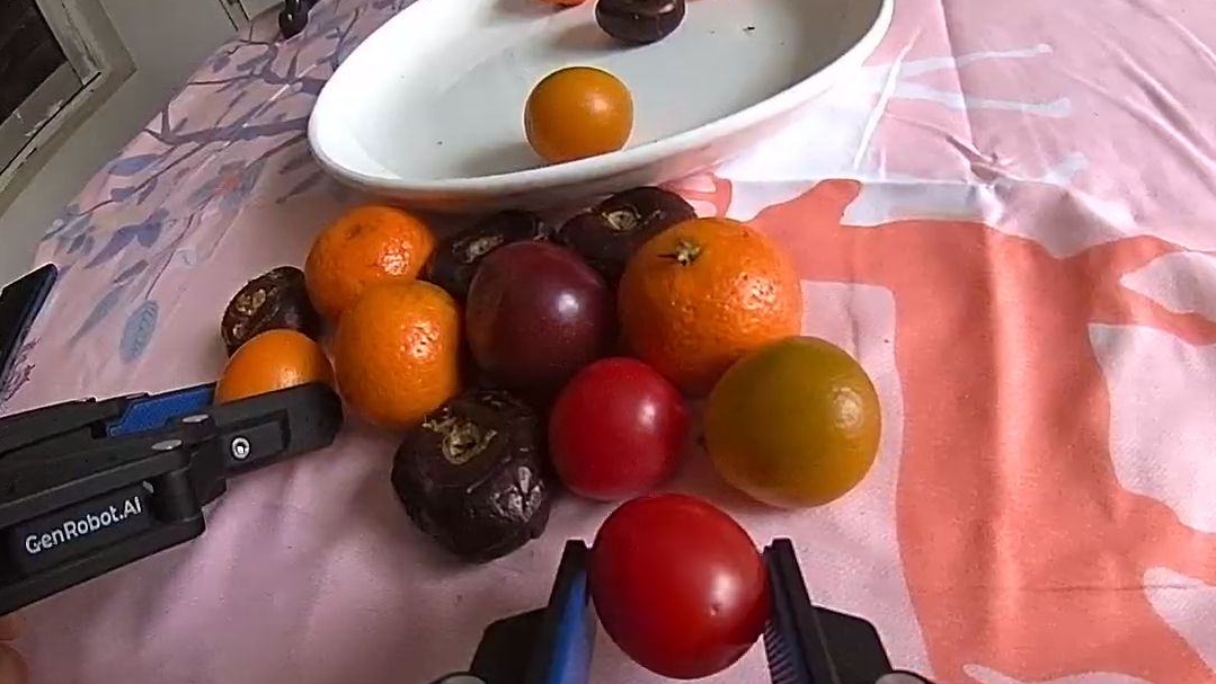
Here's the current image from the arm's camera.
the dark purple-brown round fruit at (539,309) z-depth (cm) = 16.0
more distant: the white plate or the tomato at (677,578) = white plate
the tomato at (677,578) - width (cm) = 2.8
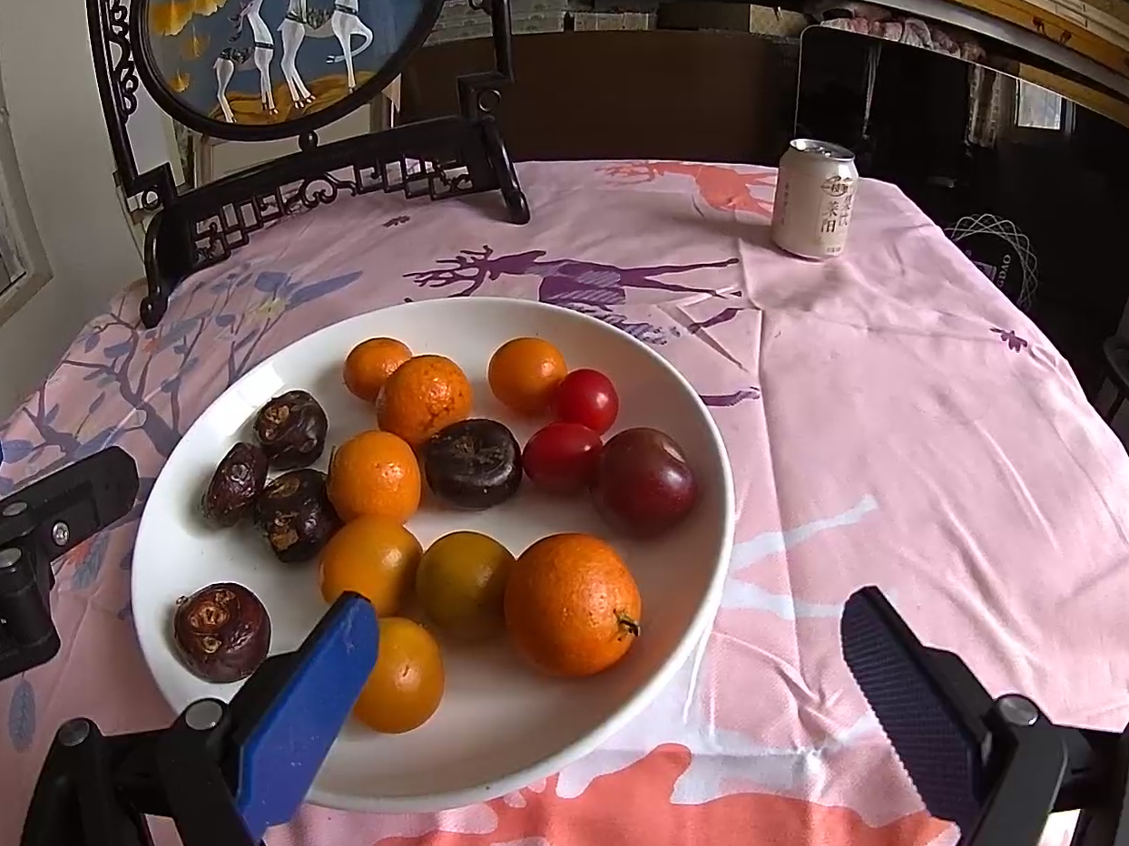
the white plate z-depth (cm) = 15.7
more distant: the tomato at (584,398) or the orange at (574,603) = tomato
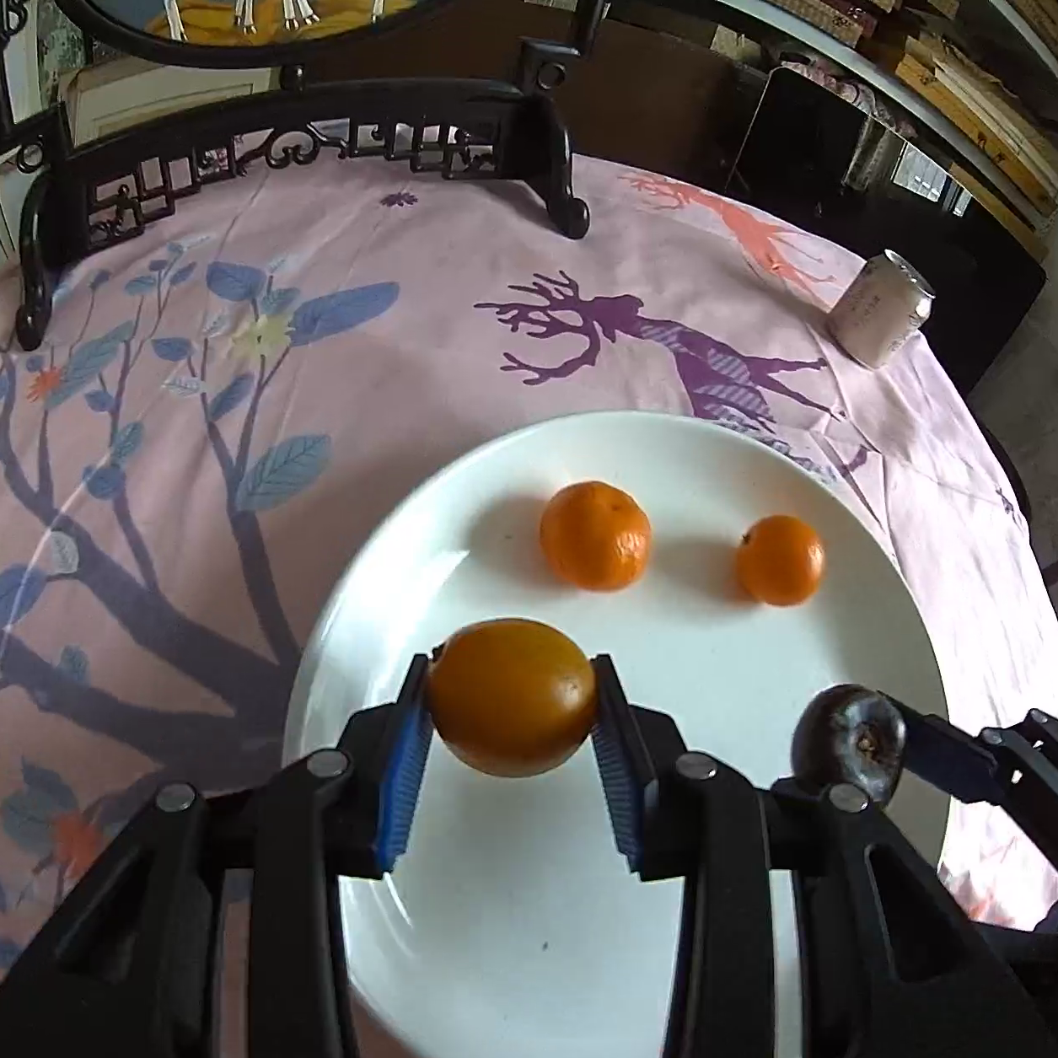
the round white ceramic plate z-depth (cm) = 11.8
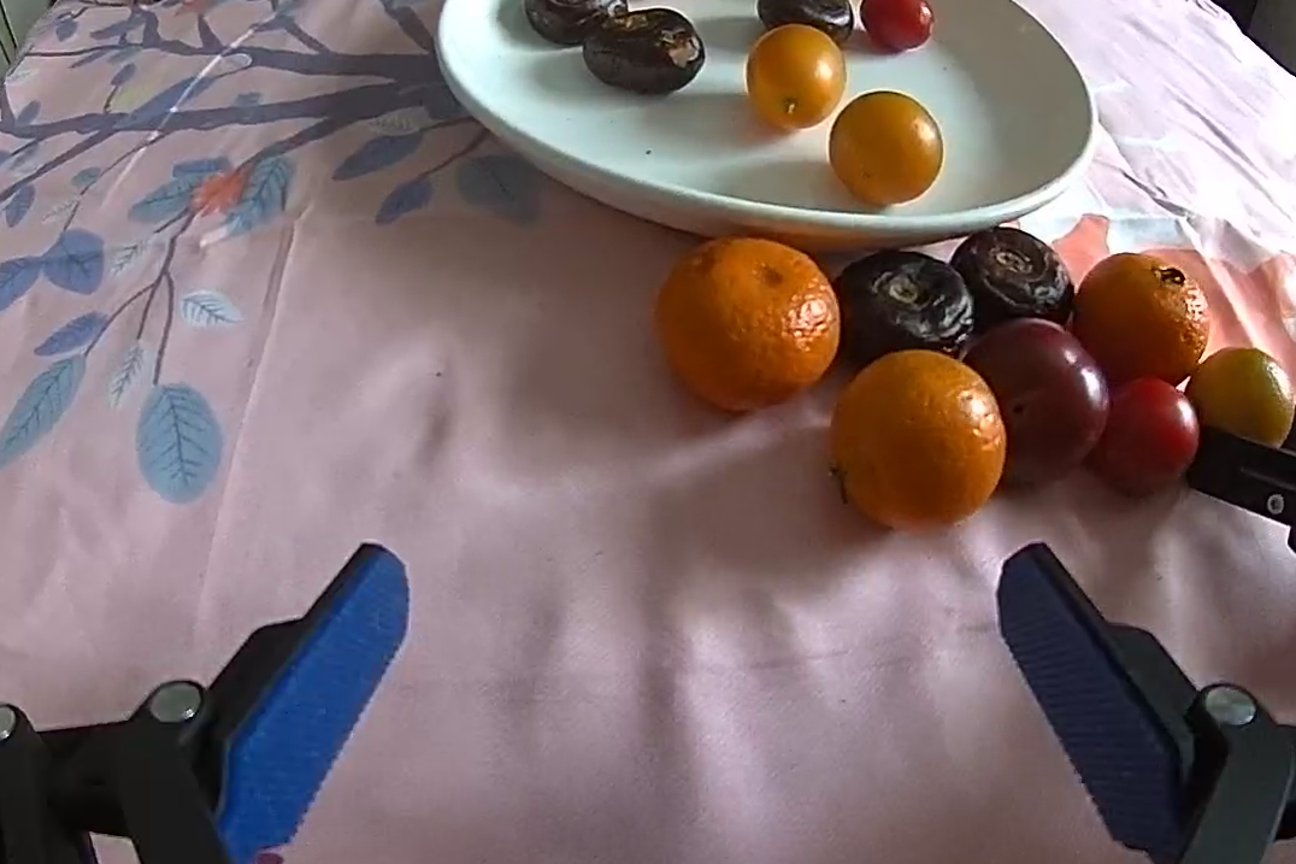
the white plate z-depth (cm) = 23.9
